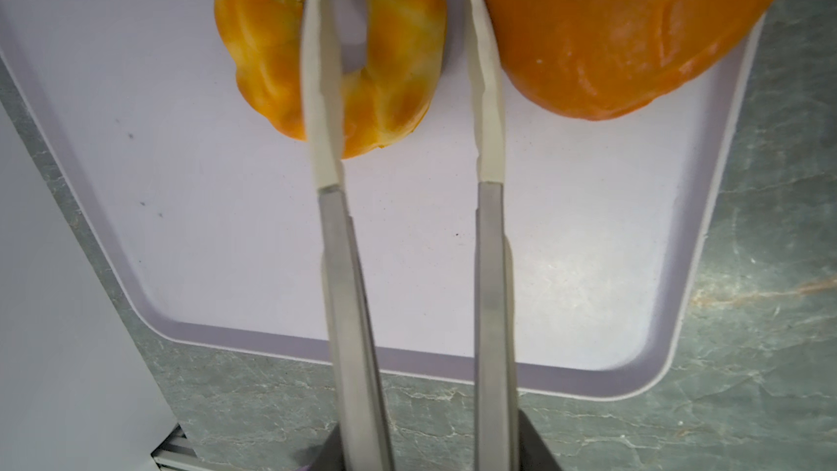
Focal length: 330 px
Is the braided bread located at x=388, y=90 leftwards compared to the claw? Yes.
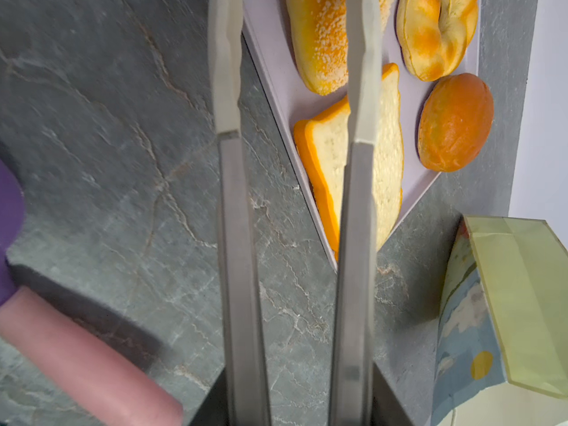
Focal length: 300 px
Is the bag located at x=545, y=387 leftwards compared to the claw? No.
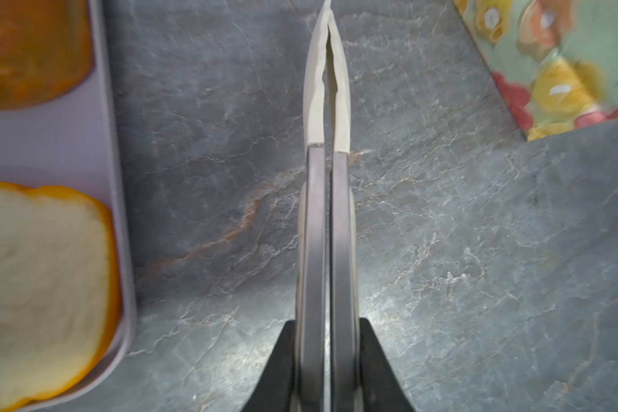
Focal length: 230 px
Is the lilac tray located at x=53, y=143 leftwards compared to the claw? Yes.
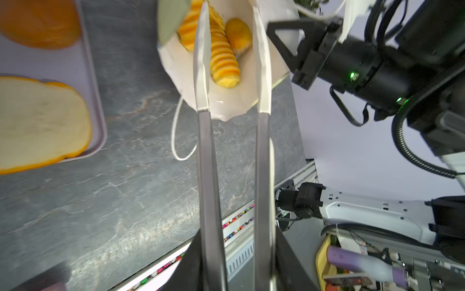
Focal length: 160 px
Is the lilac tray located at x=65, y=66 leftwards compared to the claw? Yes.
